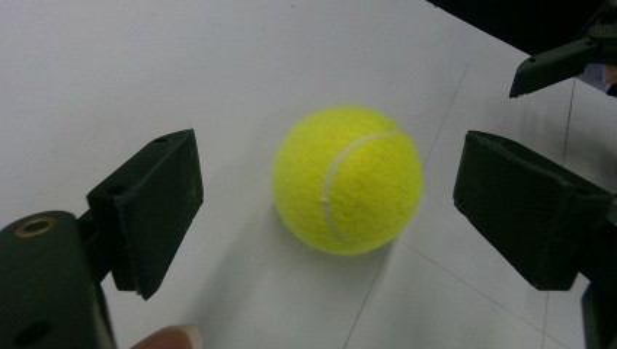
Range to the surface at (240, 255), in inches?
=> Approximately 6.0 inches.
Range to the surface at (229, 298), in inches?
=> Approximately 5.6 inches.
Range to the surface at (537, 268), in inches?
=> Approximately 2.8 inches.
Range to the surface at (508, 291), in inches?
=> Approximately 6.9 inches.
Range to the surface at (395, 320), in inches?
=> Approximately 6.0 inches.
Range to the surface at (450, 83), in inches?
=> Approximately 10.1 inches.
